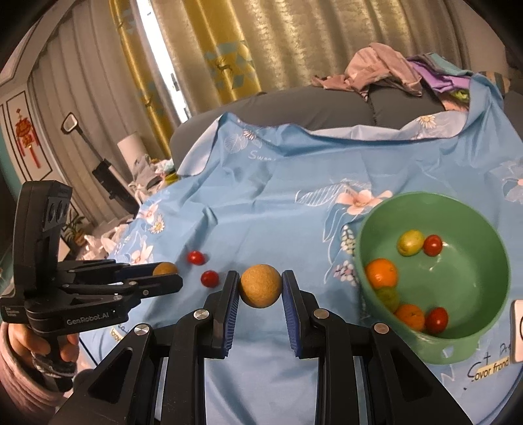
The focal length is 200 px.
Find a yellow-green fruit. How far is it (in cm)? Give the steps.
Position in the image: (260, 282)
Opposite edges: (260, 264), (260, 308)
Span in the image = 308 - 264 = 44 px
Physical span ~ 2.5 cm
Depth = focal length * physical span / span in the image = 200 * 2.5 / 44 = 11.4 cm
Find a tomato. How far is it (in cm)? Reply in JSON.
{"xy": [433, 245], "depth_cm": 20.1}
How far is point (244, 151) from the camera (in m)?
0.622
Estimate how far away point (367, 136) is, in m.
0.485
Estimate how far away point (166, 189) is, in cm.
65.2
